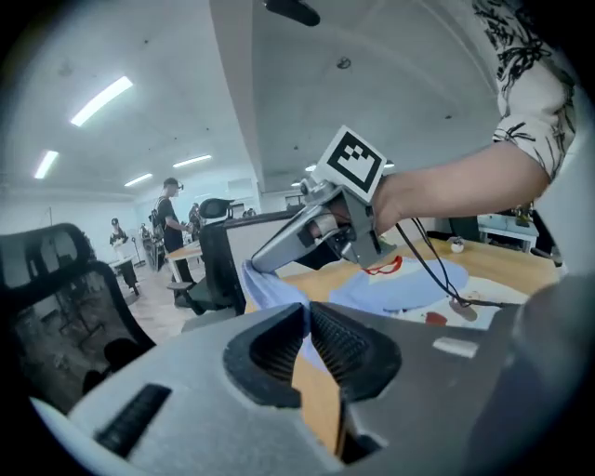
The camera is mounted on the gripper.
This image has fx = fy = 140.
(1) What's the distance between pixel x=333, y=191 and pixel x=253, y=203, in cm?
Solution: 504.1 cm.
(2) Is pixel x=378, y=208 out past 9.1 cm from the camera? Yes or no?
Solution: Yes.
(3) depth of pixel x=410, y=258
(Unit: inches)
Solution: 20.1 in.
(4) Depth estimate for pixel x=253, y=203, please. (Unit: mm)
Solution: 4742 mm.
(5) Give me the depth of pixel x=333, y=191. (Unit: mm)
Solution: 141 mm.
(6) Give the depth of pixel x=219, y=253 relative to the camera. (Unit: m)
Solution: 0.606 m.
